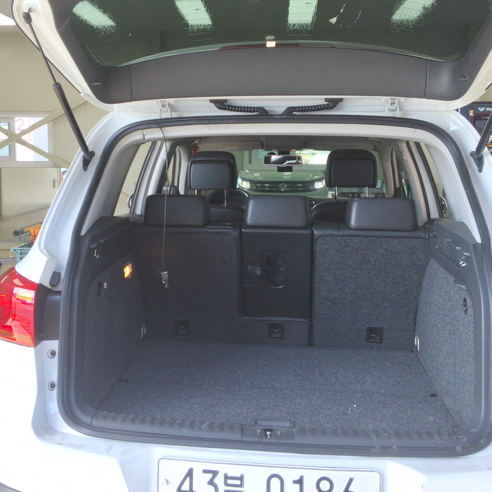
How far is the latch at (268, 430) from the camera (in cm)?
160.3
